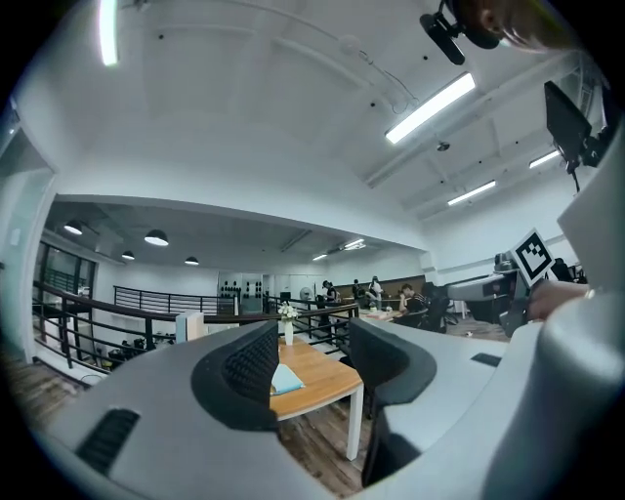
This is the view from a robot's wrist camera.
**camera-to-point (419, 248) minus camera-to-point (413, 148)? I need it in m.**
1.62 m.

**Report the point-to-point distance between point (413, 148) and point (419, 248). I need it in m.**
2.65 m.

**Is point (188, 226) nearer than 2 m to the camera or not?**
No.

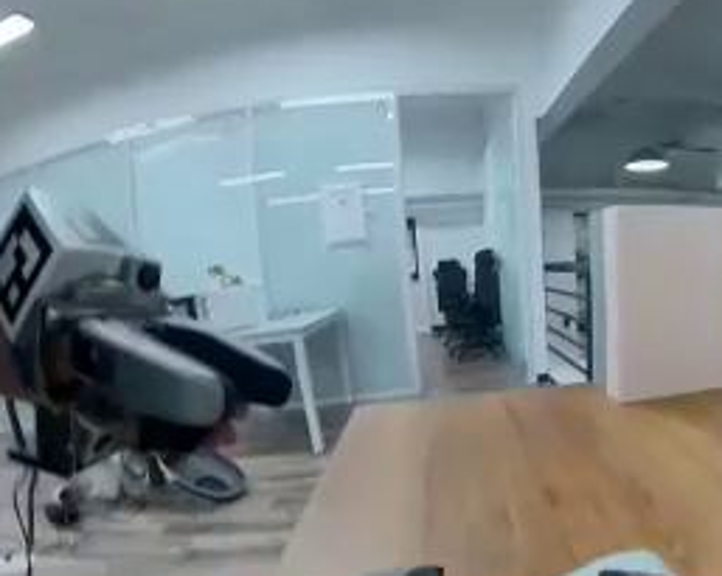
**camera-to-point (709, 43) minus camera-to-point (209, 465)? I need it in m.**
0.40 m.

**Report the point-to-point distance between point (332, 66) and point (158, 130). I need it in m.**
1.42 m.

**Is point (332, 66) nearer than 2.1 m to the camera or not?**
No.

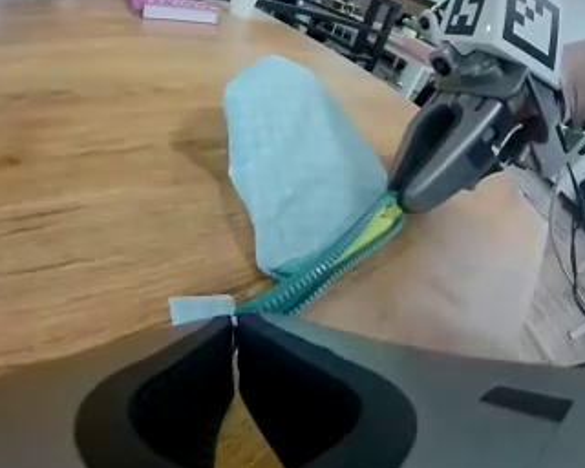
**camera-to-point (284, 68) minus camera-to-point (92, 244)? I need it in m.**
0.08 m.

**Report the point-to-point distance between point (351, 207) and point (119, 178). I need it in m.**
0.16 m.

**Is point (351, 207) nearer than 0.09 m to the camera or not?**
No.

